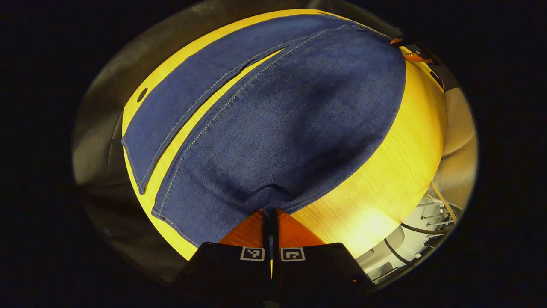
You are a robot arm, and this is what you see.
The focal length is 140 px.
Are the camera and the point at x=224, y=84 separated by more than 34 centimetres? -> no
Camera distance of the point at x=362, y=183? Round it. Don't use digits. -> twelve centimetres
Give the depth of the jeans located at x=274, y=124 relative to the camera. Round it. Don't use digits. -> thirteen centimetres
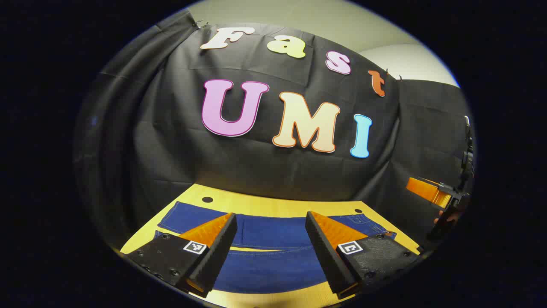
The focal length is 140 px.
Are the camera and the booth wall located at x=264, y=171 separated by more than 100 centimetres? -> no
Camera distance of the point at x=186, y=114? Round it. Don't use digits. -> fifty-eight centimetres
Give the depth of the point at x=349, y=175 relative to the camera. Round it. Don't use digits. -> seventy-seven centimetres
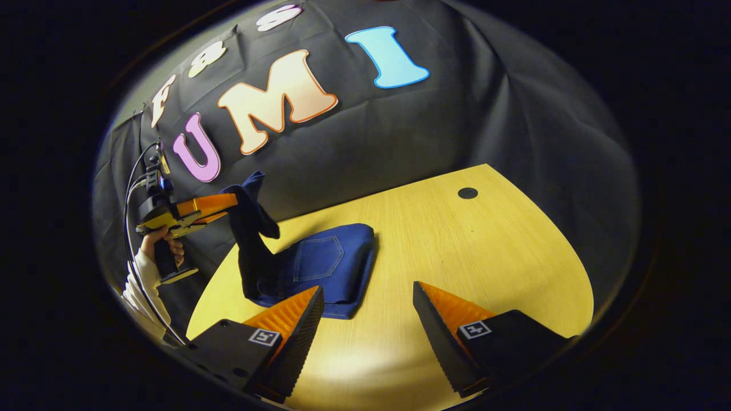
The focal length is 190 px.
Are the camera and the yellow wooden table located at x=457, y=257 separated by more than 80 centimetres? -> no
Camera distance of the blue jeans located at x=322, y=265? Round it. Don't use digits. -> thirty-six centimetres
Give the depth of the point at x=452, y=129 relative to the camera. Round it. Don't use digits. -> forty-six centimetres
